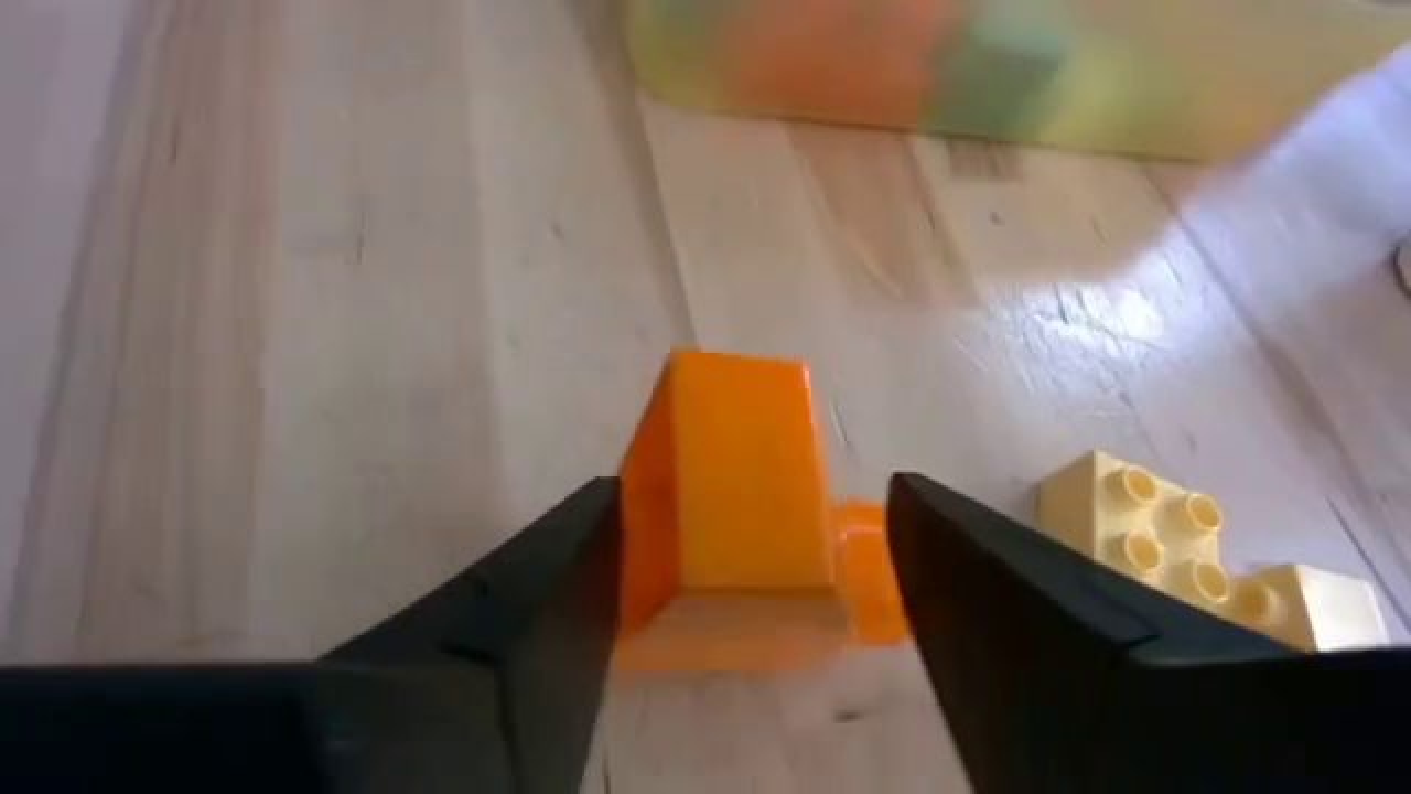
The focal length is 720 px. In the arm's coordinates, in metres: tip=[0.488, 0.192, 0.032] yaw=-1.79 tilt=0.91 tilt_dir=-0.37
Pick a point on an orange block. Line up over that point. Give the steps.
Orange block: pixel (724, 490)
Spot straight below the gripper: (771, 513)
Offset right in the picture ~ -0.013 m
Offset up in the picture ~ -0.007 m (measured in the arm's xy plane; from this camera angle, the point appears above the landing spot)
Picture right, in the arm's axes = (cos(yaw), sin(yaw)) = (cos(-1.79), sin(-1.79)) = (-0.217, -0.976)
Picture up, in the arm's axes = (-sin(yaw), cos(yaw)) = (0.976, -0.217)
Move = offset right * picture right + offset up * picture up = -0.013 * (-0.217, -0.976) + (-0.007) * (0.976, -0.217) = (-0.004, 0.014) m
Goal = tip + move = (0.488, 0.192) + (-0.004, 0.014) = (0.484, 0.206) m
Distance to move = sqrt((-0.004)**2 + 0.014**2) = 0.015 m
Lined up to begin with (within 0.02 m)? 0.015 < 0.02, so yes
